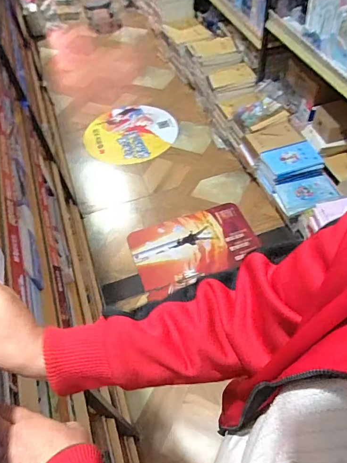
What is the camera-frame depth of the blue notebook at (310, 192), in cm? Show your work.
Edges: (277, 204), (332, 181)
Actual span across the view ≈ 28.1 cm
Span in pixels = √((332 − 277)² + (204 − 181)²) = 60 px
Focal length ≈ 360 px
Distance = focal length × actual span ÷ span in pixels = 360 × 28.1 ÷ 60 = 168.6 cm
